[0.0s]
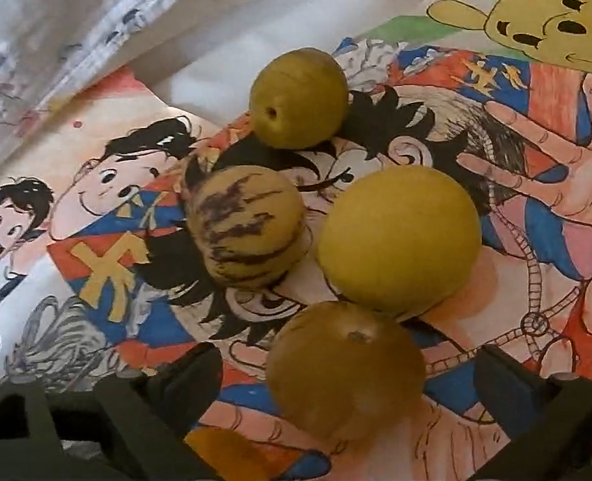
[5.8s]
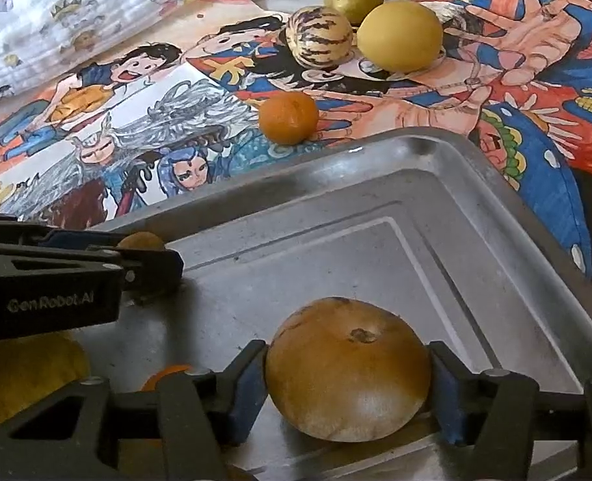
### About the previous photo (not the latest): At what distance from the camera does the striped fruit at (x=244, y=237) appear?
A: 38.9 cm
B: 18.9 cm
B

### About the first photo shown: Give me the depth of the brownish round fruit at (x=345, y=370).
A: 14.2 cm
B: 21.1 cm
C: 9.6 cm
A

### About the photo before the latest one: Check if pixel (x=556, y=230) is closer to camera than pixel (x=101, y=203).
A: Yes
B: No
A

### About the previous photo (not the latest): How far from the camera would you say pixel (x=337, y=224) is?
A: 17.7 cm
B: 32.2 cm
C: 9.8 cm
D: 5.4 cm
A

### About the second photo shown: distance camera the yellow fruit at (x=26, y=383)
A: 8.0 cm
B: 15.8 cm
B

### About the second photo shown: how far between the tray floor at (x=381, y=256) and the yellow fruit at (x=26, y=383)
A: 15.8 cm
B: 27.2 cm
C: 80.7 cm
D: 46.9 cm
A

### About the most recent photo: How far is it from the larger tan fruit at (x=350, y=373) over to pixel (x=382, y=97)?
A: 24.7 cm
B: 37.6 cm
A

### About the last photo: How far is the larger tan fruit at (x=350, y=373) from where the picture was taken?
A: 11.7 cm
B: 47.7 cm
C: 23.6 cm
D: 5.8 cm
A

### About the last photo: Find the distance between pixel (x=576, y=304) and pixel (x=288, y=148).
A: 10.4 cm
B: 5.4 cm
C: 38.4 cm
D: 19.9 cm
D

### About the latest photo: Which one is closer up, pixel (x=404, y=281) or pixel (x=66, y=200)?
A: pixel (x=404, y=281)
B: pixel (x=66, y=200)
A

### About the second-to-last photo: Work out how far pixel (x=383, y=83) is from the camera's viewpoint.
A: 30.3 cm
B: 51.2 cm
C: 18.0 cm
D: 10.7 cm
A

